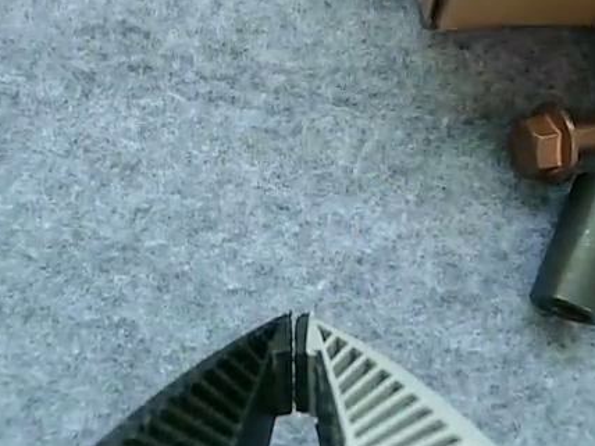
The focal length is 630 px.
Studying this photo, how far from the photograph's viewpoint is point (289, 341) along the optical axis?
123 mm

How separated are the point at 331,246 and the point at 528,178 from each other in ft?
0.166

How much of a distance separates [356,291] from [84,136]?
0.076 metres

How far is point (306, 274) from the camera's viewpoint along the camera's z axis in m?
0.150

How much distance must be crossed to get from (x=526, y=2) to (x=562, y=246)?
59 mm

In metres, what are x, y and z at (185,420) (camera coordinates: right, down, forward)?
(-0.017, 0.030, 0.097)

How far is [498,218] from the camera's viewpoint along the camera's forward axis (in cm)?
15.3

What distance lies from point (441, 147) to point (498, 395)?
0.199 feet

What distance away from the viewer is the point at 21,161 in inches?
6.08

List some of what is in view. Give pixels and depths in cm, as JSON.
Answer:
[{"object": "grey mat", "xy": [88, 114], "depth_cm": 15.7}]

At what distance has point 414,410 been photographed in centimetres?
9.7

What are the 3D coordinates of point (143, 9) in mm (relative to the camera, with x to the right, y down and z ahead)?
(-39, -54, 163)

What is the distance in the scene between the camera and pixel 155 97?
0.158 meters

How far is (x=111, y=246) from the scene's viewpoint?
15.0cm

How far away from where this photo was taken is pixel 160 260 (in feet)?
0.492
